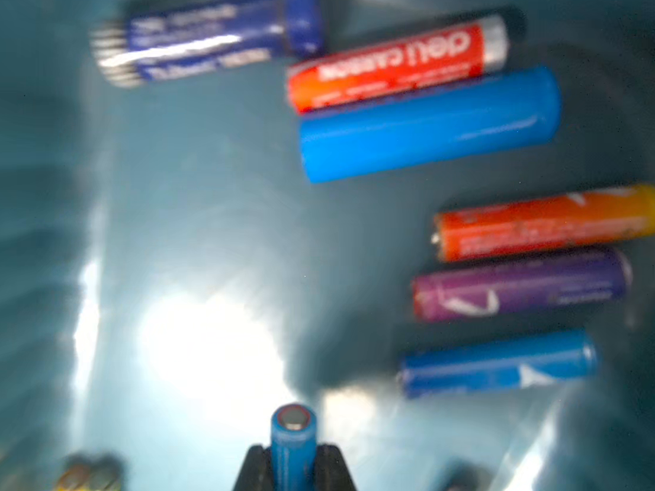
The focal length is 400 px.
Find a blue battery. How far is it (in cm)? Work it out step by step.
Position in the image: (489, 115)
Opposite edges: (301, 153), (560, 100)
Span in the image = √((560 - 301)² + (153 - 100)²) = 264 px
True span ≈ 5.0 cm
Depth = focal length · true span / span in the image = 400 · 5.0 / 264 = 7.6 cm
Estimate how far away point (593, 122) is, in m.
0.084
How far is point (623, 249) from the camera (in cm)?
8.9
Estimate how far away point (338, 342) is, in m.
0.108
